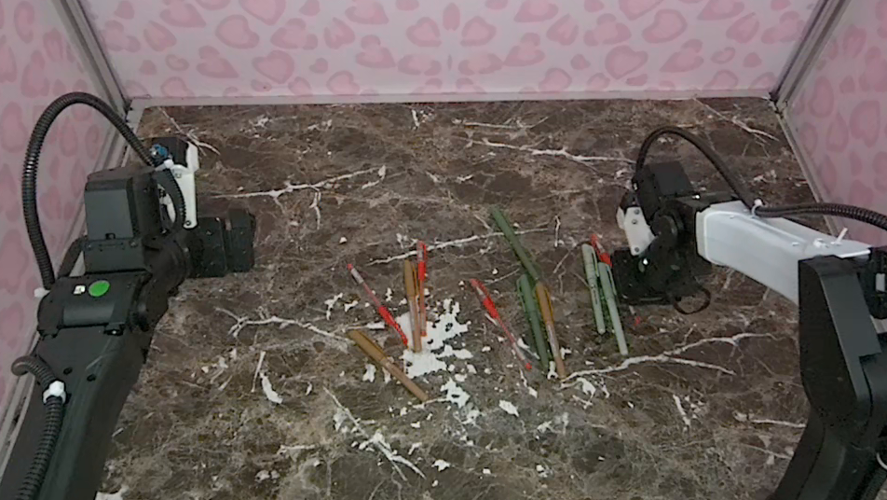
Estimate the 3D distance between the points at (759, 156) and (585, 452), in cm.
59.4
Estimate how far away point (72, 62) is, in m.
1.135
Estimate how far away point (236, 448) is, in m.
0.859
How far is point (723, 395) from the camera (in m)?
0.895
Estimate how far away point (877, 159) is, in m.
1.043
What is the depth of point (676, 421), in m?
0.876
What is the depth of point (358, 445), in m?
0.860
